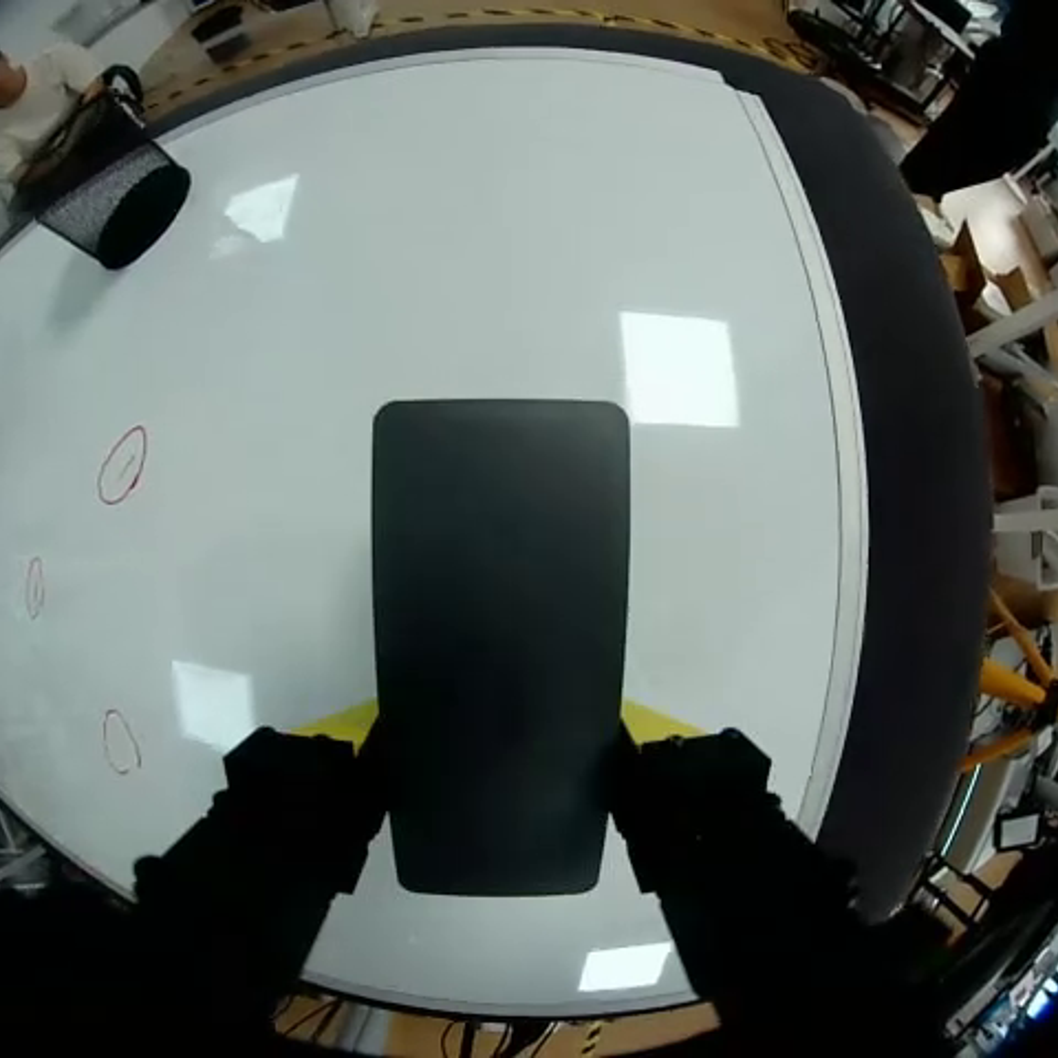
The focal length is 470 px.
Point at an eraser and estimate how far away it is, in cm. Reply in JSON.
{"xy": [497, 616], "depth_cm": 8.7}
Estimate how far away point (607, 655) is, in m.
0.087
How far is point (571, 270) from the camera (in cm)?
16.5
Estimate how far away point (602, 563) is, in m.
0.086
